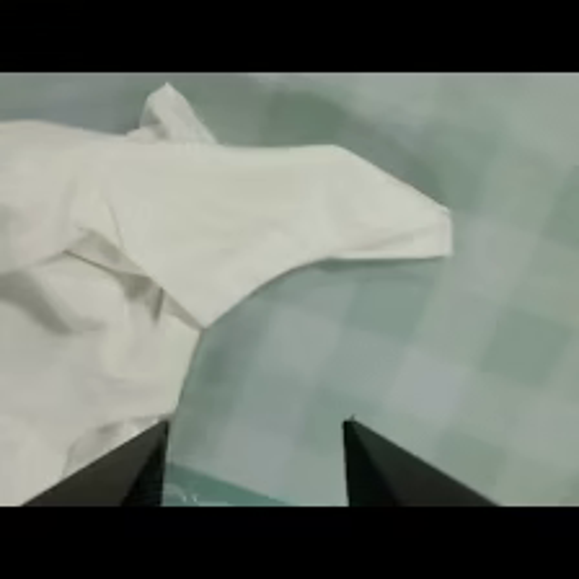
please estimate depth for pixel (425, 355)
(Unit: centimetres) No need to be exact.
Measured from the camera, pixel (425, 355) is 33 cm away.
Distance of pixel (399, 409) from the lens? (Unit: centimetres) No need to be exact.
Pixel (399, 409) sits 34 cm from the camera.
Need the farther of pixel (200, 360) and pixel (443, 99) from the camera.
When pixel (200, 360) and pixel (443, 99) are compared by camera distance, the farther is pixel (200, 360).
Length of the straight line joining pixel (221, 195) and pixel (78, 288)? (Unit: centimetres) No need to be exact.
The vector from pixel (221, 195) to pixel (78, 288) has a length of 9 cm.
From where this photo was taken, how far away is pixel (78, 288)? (Unit: centimetres) No need to be exact.
The image puts pixel (78, 288) at a depth of 32 cm.
How far away does pixel (221, 195) sit from the point where this was shot? (Unit: centimetres) No need to be exact.
The camera is separated from pixel (221, 195) by 31 cm.
Report the depth value at pixel (112, 164). (Unit: centimetres) No need to be exact.
The depth of pixel (112, 164) is 31 cm.
Could you work out the distance between pixel (425, 355) and pixel (399, 409)? (Unit: centimetres) No need to be exact.
The real-world distance between pixel (425, 355) and pixel (399, 409) is approximately 3 cm.
